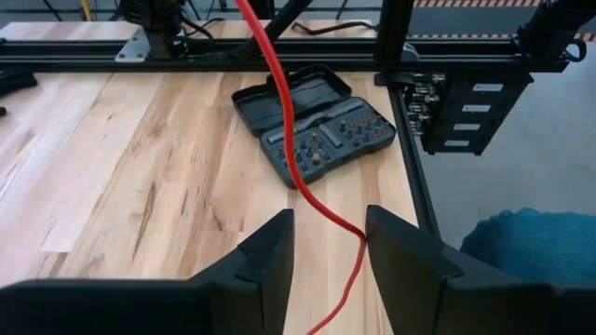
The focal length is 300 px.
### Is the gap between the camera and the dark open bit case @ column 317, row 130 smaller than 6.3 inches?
no

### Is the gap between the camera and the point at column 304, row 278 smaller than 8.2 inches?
no

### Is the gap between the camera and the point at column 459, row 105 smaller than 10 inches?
no

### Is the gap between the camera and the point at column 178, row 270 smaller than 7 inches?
no

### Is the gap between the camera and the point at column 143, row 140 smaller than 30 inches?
yes

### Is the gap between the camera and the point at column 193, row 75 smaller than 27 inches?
yes

